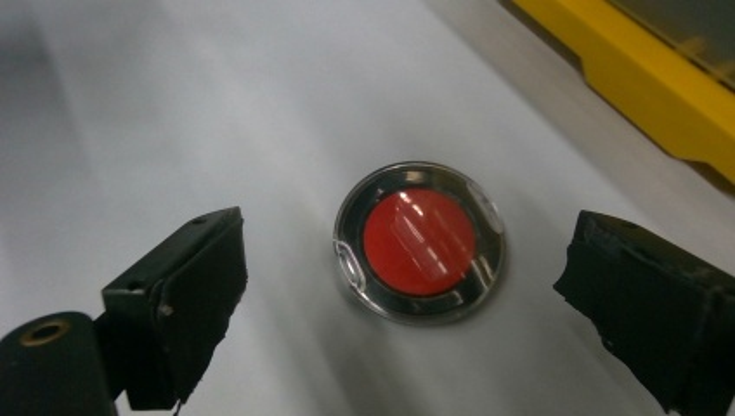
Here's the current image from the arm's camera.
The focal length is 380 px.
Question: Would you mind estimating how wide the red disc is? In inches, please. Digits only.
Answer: 1.6

